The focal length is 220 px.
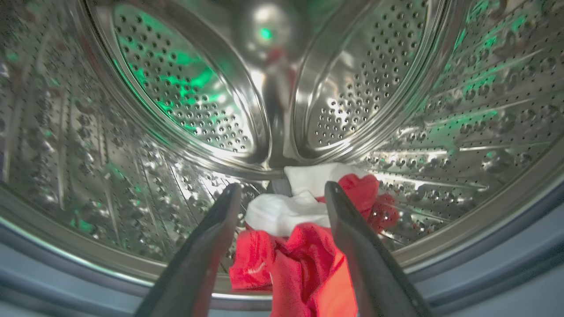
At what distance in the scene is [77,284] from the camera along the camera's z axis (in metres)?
0.137

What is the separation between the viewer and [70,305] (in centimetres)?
12.6

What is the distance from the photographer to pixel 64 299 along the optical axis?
4.96 inches

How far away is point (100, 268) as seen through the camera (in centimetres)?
15.3

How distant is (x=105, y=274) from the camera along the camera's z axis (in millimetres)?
152

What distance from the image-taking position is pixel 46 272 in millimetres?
128
